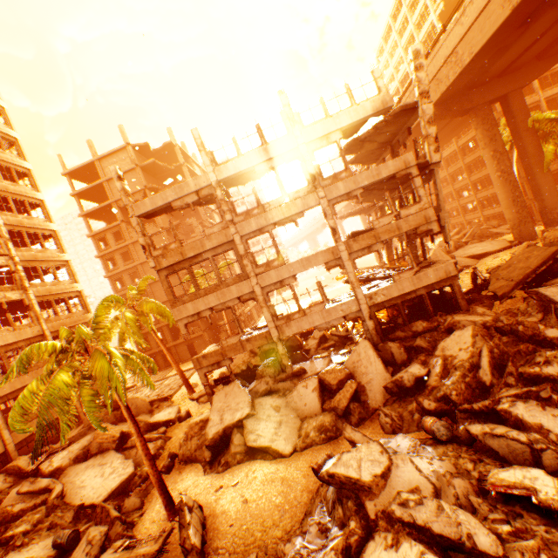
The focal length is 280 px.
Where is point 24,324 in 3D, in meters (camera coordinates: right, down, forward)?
(-18.40, 3.31, 20.20)

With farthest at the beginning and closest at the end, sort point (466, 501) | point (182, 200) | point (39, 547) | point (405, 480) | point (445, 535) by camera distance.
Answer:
point (182, 200)
point (39, 547)
point (405, 480)
point (466, 501)
point (445, 535)

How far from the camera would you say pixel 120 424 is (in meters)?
18.7

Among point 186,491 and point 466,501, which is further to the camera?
point 186,491

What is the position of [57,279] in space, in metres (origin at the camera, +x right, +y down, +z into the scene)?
(-19.36, 0.04, 24.34)

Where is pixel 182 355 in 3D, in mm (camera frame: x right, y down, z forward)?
(-13791, 10920, 39938)

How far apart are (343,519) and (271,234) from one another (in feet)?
39.0

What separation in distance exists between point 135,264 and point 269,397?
1297 inches

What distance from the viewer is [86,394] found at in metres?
10.4

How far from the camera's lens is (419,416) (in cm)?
961

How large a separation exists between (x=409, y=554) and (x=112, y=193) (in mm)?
45987

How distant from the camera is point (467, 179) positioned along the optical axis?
1820 inches

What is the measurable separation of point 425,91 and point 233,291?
47.3ft

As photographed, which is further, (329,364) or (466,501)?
(329,364)

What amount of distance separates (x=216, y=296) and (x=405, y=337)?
33.6ft

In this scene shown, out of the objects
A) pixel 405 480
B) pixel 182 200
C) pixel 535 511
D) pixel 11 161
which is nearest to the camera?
pixel 535 511

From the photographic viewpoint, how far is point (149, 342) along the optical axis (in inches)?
1578

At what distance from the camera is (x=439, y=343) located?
11.9 m

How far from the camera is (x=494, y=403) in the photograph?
7.85m

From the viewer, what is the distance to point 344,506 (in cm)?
705

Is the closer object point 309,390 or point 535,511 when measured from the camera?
point 535,511

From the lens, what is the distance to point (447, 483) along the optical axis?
251 inches

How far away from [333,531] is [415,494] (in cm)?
284
